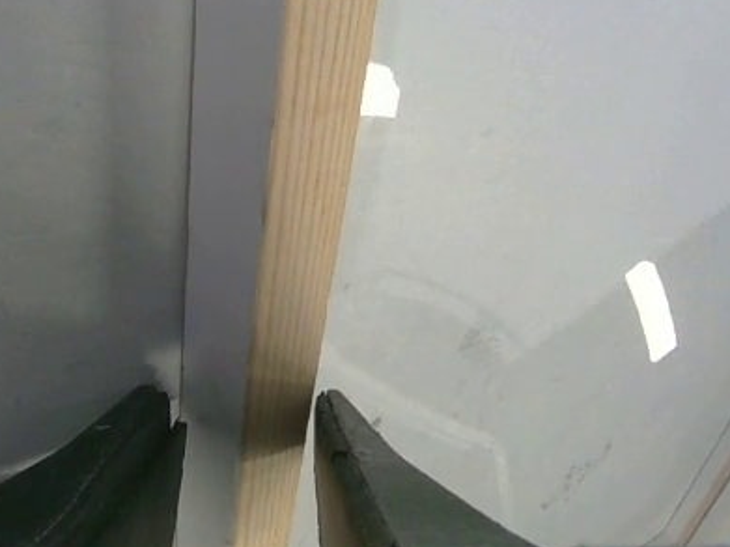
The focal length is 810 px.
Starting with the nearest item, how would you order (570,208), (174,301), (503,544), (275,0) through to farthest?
(503,544)
(275,0)
(174,301)
(570,208)

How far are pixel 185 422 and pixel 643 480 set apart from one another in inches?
11.54

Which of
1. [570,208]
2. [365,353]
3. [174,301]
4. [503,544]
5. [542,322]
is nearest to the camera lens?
[503,544]

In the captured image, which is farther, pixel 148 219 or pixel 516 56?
pixel 516 56

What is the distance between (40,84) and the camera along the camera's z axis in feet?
0.330

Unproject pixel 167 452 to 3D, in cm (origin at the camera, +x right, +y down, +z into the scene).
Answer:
(-3.2, 2.9, 12.7)

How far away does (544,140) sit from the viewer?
0.182m

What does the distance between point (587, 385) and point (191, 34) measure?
0.665ft

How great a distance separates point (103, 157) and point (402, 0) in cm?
5.5

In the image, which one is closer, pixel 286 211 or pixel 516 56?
pixel 286 211

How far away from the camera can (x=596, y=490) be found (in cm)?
34.9

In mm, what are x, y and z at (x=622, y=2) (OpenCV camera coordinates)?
(51, -54, 173)

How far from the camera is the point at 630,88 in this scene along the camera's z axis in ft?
0.632

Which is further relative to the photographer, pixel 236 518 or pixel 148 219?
pixel 236 518

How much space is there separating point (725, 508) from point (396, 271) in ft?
1.526

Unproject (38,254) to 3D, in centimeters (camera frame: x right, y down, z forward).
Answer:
(-4.8, -0.3, 11.3)

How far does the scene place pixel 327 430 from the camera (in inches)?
4.65

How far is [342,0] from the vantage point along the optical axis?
11.7 cm

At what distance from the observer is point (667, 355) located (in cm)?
31.0

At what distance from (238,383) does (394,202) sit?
0.156 feet

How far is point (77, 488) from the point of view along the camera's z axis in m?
0.089

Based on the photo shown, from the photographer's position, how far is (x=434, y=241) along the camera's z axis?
176 mm

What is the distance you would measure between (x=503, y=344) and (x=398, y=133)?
9.0 cm
